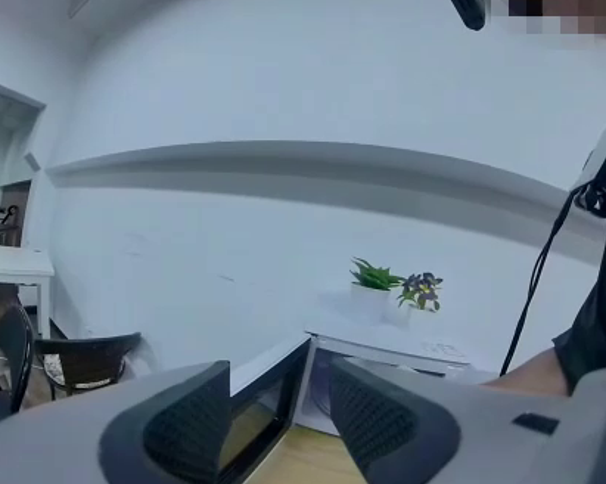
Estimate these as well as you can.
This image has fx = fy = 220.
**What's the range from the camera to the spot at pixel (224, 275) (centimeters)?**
85.7cm

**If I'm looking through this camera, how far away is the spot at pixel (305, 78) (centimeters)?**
67.4cm

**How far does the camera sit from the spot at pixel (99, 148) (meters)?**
0.966m

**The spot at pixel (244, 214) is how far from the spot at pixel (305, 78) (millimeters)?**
548mm

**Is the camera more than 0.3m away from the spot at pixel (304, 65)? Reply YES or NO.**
YES

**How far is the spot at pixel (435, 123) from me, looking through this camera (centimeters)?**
56.5cm

